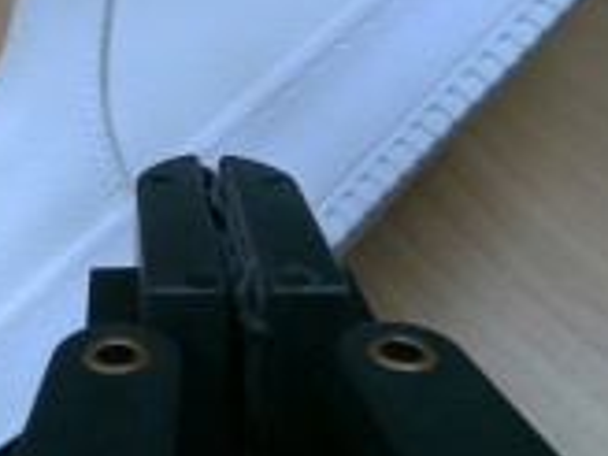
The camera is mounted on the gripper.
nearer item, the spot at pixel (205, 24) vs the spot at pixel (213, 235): the spot at pixel (213, 235)
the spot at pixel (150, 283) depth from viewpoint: 8 cm
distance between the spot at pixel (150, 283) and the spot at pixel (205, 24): 10 cm
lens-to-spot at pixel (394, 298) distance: 24 cm
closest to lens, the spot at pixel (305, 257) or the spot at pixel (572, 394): the spot at pixel (305, 257)
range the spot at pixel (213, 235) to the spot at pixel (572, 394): 17 cm
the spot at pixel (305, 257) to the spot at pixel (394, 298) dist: 16 cm
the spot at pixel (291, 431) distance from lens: 8 cm
